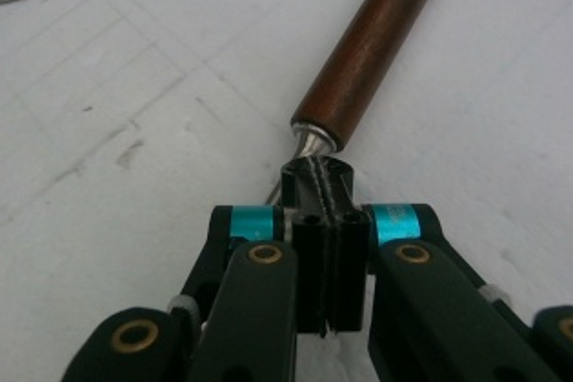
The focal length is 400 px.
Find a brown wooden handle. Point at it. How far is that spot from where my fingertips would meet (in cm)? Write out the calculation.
Where the fingertips would meet: pixel (303, 199), depth ≈ 11.2 cm
Brown wooden handle: pixel (335, 100), depth ≈ 10.5 cm
Ahead = object depth - fingertip depth = 10.5 - 11.2 = -0.7 cm
Right of the fingertips ≈ 0.8 cm
Down from the fingertips ≈ -2.6 cm
Distance = √(ahead² + right² + down²) = √((-0.7)² + 0.8² + (-2.6)²) = 2.8 cm
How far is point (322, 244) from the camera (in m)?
0.074
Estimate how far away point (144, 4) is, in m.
0.151
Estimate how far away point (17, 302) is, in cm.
11.1
